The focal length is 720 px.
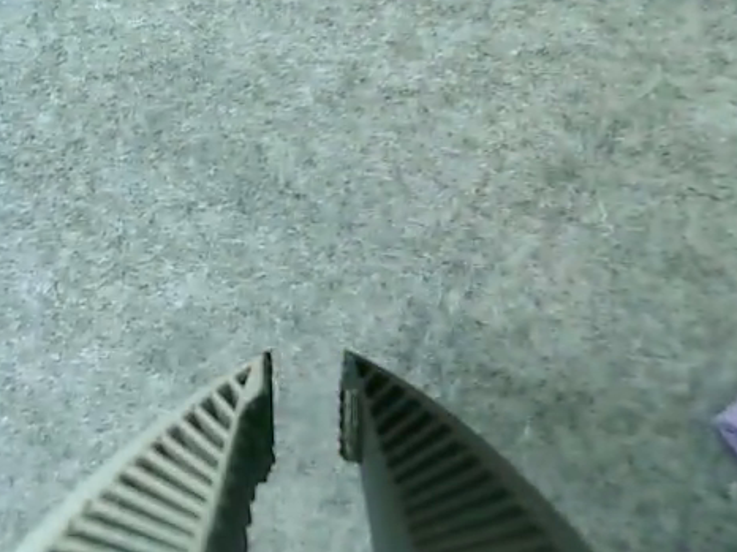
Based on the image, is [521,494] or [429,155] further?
[429,155]

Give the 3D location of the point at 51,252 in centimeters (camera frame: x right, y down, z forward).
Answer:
(-9.2, -0.7, 20.4)

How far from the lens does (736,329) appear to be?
200 millimetres

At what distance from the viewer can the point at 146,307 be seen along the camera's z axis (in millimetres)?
201

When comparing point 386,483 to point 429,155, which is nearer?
point 386,483

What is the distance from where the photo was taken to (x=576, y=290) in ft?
0.656

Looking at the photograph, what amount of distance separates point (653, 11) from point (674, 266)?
0.073m

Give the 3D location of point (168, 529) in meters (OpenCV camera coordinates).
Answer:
(-0.024, 0.030, 0.086)

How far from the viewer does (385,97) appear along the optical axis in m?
0.206

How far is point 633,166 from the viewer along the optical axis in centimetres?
20.5

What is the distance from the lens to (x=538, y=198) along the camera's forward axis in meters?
0.203

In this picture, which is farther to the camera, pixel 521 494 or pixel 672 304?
pixel 672 304

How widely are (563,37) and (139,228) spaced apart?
133 mm

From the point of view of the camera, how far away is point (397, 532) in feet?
0.299

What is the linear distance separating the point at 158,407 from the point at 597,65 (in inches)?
6.16

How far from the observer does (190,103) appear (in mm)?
207

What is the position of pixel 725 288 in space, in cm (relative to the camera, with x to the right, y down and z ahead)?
(9.5, 0.3, 20.1)

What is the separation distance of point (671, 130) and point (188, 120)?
0.136 metres

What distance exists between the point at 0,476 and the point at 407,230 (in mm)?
132

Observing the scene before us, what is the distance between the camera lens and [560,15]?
20.9 centimetres

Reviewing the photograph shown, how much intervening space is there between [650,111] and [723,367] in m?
0.072
